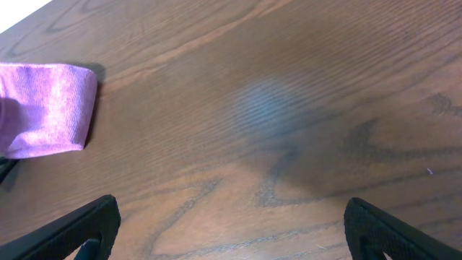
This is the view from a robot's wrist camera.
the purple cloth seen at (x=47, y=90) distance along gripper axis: 25 centimeters.
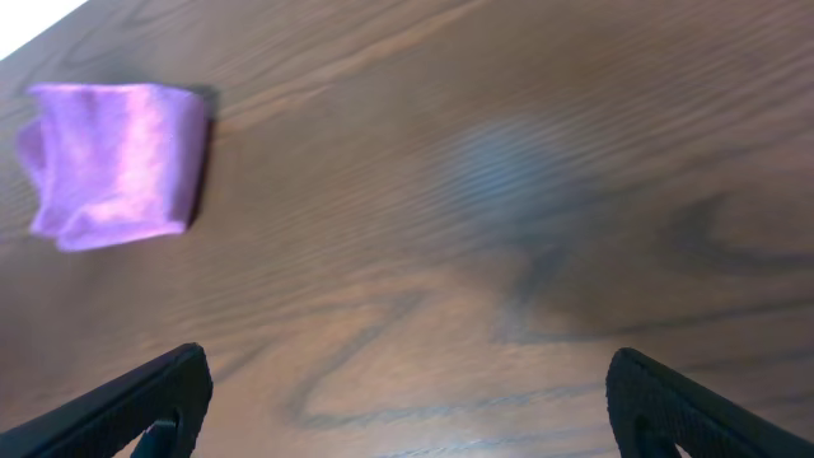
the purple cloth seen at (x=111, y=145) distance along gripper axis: 27 centimeters.
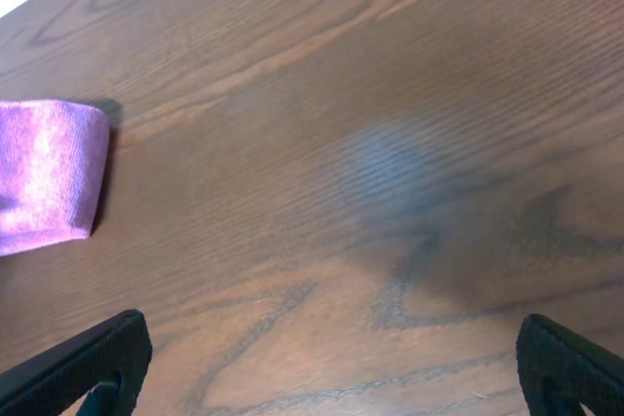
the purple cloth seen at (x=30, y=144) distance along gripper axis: 25 centimeters.
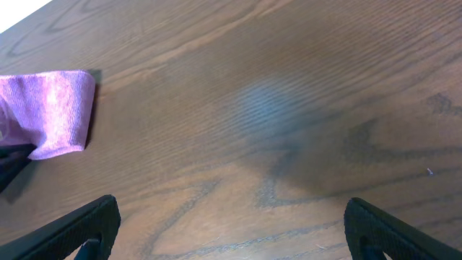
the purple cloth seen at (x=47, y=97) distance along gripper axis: 25 centimeters.
